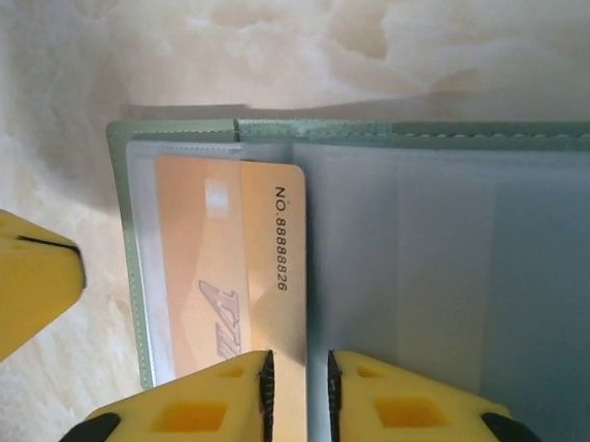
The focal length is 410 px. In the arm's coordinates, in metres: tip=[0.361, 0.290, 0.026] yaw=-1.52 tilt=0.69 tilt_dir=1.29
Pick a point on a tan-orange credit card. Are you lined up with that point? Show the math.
Tan-orange credit card: at (227, 275)
Spot straight below the gripper: (302, 370)
Error right in the image: about -0.023 m
Error up in the image: about 0.018 m
Image right, in the arm's axes = (cos(yaw), sin(yaw)) = (cos(-1.52), sin(-1.52)) = (0.051, -0.999)
Image up, in the arm's axes = (-sin(yaw), cos(yaw)) = (0.999, 0.051)
Move = error right * image right + error up * image up = -0.023 * (0.051, -0.999) + 0.018 * (0.999, 0.051) = (0.017, 0.024) m
Goal = tip + move = (0.361, 0.290) + (0.017, 0.024) = (0.378, 0.314) m
Length of the move = sqrt(0.017^2 + 0.024^2) = 0.029 m
Lined up (within 0.02 m)? 0.029 >= 0.02, so no
